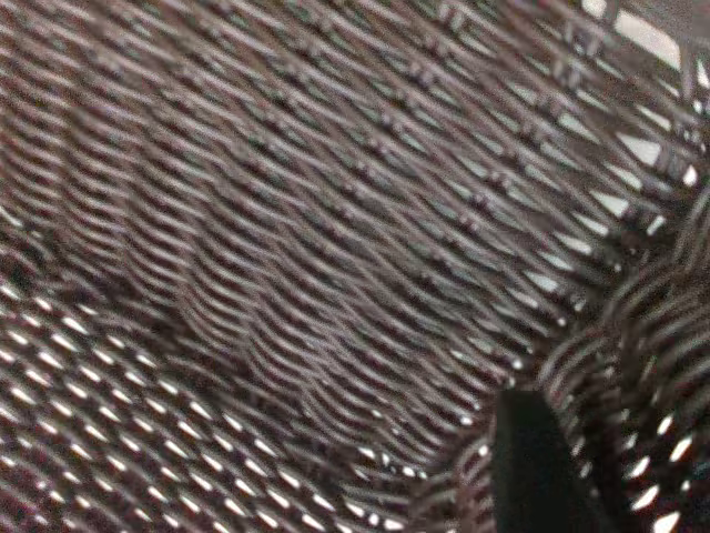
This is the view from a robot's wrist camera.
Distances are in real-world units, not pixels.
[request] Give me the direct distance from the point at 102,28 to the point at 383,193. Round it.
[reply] 9cm
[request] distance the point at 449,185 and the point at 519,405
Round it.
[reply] 7cm
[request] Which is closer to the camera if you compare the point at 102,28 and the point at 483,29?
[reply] the point at 483,29
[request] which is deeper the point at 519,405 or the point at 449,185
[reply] the point at 449,185
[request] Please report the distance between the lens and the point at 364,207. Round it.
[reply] 18cm
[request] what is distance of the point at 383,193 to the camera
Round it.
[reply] 18cm
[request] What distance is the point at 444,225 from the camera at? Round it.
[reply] 17cm
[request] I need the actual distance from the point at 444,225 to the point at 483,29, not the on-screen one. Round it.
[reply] 5cm
